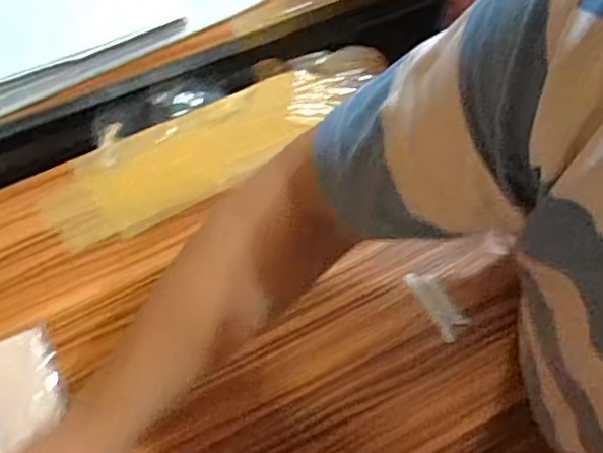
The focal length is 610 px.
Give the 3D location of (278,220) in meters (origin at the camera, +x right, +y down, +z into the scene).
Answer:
(-0.015, -0.004, 0.396)

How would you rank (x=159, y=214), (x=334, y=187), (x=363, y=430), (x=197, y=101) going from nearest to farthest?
(x=334, y=187) → (x=363, y=430) → (x=159, y=214) → (x=197, y=101)

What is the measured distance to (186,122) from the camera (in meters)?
0.673

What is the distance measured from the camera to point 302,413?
565 mm

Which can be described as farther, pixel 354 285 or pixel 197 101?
pixel 197 101

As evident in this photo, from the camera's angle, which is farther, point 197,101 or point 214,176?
point 197,101

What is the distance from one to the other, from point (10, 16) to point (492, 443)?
0.710 meters

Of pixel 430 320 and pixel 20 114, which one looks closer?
pixel 430 320

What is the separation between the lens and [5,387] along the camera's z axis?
54.9cm

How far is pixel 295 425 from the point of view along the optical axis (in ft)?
1.840

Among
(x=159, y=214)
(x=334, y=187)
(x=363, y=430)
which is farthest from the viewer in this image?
(x=159, y=214)

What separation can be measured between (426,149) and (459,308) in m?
0.328

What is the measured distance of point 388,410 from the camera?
0.571 meters

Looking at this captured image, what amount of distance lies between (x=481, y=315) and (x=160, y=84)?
0.454 m

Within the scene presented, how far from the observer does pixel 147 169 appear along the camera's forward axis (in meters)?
0.647

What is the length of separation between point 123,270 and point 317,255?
0.277 m

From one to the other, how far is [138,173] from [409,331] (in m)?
0.321

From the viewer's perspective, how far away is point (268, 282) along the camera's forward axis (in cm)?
41.1

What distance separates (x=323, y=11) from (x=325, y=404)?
0.469 meters

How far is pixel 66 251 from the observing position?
61.8 centimetres

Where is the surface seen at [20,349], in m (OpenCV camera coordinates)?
(-0.260, 0.114, 0.568)

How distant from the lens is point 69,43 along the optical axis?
2.526ft

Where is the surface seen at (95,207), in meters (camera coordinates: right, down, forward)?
(-0.210, -0.019, 0.628)
